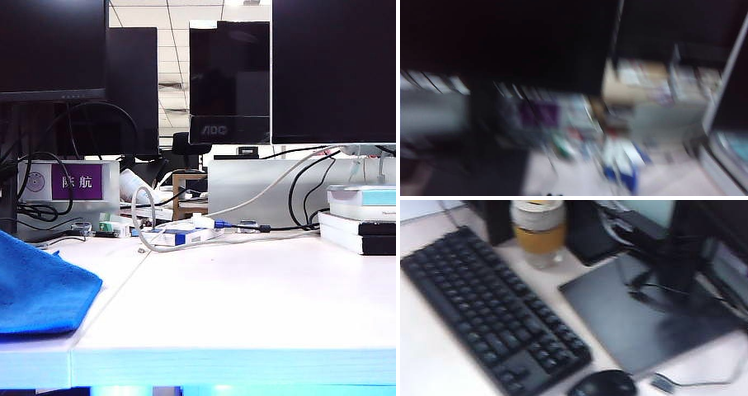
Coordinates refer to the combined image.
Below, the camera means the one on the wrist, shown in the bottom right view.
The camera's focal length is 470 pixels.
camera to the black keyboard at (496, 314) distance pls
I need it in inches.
27.8 in
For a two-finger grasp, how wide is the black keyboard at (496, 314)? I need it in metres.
0.137 m
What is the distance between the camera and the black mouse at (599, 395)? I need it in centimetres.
62.7 cm
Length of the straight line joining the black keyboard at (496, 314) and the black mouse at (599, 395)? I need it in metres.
0.213 m
